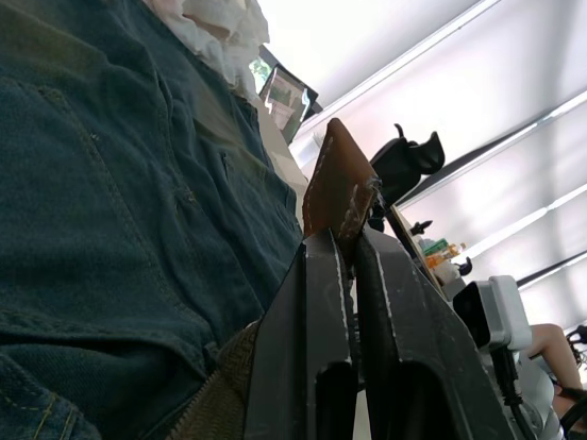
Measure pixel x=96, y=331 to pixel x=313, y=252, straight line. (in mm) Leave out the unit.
146
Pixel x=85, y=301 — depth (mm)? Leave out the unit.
206
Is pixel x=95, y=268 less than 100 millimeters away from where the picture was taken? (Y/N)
N
